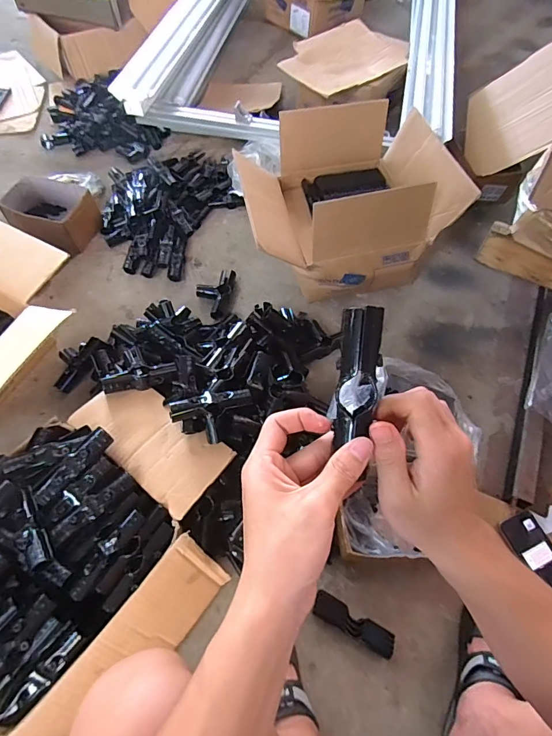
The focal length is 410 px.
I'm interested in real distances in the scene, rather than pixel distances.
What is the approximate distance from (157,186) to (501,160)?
0.966m

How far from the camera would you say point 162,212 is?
41.99 inches

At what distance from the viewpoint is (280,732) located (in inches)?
19.73

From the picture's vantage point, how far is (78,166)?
4.087 ft

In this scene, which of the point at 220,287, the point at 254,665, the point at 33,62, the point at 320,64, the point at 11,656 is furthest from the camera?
the point at 33,62

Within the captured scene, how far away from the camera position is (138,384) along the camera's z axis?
72.4cm

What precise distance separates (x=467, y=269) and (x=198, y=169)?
0.811 meters

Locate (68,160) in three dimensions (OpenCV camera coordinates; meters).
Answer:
(-0.635, -0.635, 1.250)

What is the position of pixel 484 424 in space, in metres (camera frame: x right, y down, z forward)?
(0.438, 0.118, 0.854)

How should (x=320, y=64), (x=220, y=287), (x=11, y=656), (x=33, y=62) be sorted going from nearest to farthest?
(x=11, y=656) < (x=220, y=287) < (x=320, y=64) < (x=33, y=62)

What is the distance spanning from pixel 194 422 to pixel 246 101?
53.39 inches

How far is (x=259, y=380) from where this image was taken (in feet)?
2.379

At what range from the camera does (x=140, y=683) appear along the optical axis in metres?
0.298

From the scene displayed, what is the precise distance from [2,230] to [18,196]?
0.318 m

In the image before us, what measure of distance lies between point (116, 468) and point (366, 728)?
0.533 meters

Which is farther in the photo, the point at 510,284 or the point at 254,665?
the point at 510,284

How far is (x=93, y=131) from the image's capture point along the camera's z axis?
4.214 ft

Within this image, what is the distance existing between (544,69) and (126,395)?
52.12 inches

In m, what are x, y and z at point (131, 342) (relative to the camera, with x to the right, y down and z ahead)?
(-0.311, -0.055, 0.875)

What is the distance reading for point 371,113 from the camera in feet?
3.280

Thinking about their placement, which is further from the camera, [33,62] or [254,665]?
[33,62]

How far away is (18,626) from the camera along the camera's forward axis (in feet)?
1.691

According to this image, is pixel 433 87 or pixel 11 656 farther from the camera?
pixel 433 87
